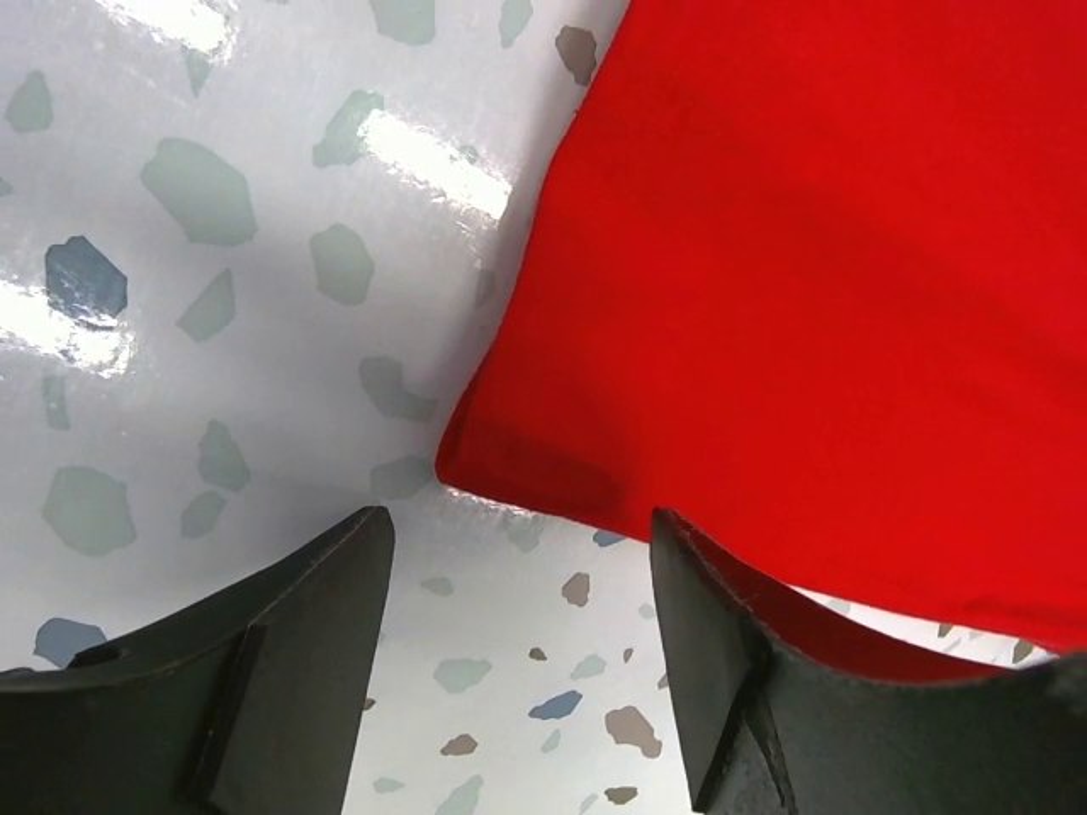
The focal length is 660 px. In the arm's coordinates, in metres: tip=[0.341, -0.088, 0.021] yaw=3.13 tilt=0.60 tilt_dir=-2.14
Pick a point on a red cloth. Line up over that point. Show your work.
Red cloth: pixel (794, 326)
Spot straight below the gripper: (502, 499)
Gap right in the image ≈ 0.079 m
Gap up in the image ≈ 0.037 m
Image right, in the arm's axes = (cos(yaw), sin(yaw)) = (cos(3.13), sin(3.13)) = (-1.000, 0.012)
Image up, in the arm's axes = (-sin(yaw), cos(yaw)) = (-0.012, -1.000)
Move = gap right × image right + gap up × image up = 0.079 × (-1.000, 0.012) + 0.037 × (-0.012, -1.000) = (-0.079, -0.036) m
Target = tip + move = (0.341, -0.088) + (-0.079, -0.036) = (0.262, -0.124) m
Distance to move = √((-0.079)² + (-0.036)²) = 0.087 m
Lined up already (within 0.02 m)? 0.087 ≥ 0.02, so no
